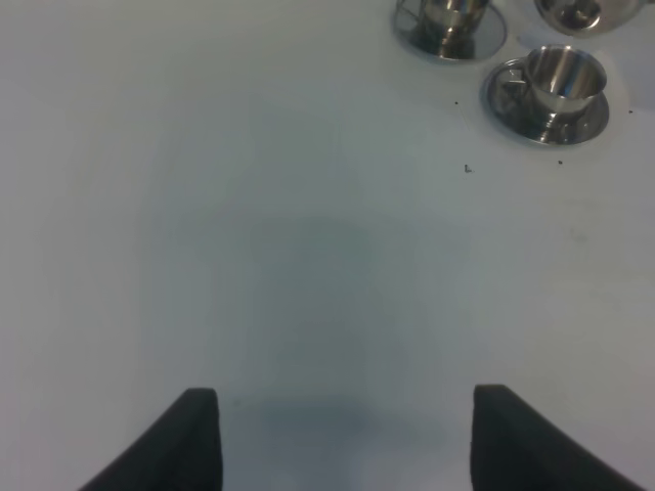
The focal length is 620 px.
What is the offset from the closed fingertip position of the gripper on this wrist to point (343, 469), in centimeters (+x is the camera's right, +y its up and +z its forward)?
(0.2, -9.4, 23.0)

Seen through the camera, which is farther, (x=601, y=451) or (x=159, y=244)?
(x=159, y=244)

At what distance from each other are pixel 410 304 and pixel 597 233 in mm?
152

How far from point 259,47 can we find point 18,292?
11.23 inches

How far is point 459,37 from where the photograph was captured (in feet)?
1.807

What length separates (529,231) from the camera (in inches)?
17.79

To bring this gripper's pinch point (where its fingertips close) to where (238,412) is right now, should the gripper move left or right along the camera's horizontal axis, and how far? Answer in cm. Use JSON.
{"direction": "left", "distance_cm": 5.9}

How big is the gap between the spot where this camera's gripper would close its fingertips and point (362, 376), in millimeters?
265

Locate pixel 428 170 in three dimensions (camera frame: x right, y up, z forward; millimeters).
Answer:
(74, 61, 480)

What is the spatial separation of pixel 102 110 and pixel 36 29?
12.3 centimetres

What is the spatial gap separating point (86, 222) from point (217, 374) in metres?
0.152

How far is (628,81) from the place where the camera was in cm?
54.6

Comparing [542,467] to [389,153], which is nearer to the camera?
[542,467]

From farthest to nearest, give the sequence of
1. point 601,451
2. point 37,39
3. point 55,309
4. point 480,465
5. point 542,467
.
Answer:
1. point 37,39
2. point 55,309
3. point 601,451
4. point 480,465
5. point 542,467

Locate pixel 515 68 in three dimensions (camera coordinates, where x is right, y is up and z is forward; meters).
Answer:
(0.153, 0.153, 0.525)

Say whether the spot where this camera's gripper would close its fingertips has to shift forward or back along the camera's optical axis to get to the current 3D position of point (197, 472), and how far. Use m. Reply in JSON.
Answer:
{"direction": "back", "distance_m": 0.021}

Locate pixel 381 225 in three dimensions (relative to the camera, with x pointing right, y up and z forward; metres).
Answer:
(0.035, 0.017, 0.449)

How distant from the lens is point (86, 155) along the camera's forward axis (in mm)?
472

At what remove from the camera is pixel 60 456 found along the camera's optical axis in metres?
0.351

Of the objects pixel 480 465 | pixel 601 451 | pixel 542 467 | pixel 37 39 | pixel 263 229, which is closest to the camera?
pixel 542 467

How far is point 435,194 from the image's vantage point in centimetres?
46.7

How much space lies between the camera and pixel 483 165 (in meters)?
0.486

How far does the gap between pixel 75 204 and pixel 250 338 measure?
16.7cm

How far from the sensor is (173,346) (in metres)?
0.390

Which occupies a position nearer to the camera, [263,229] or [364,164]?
[263,229]

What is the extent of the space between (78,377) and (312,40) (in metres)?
0.347

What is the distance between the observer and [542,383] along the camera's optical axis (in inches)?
15.21
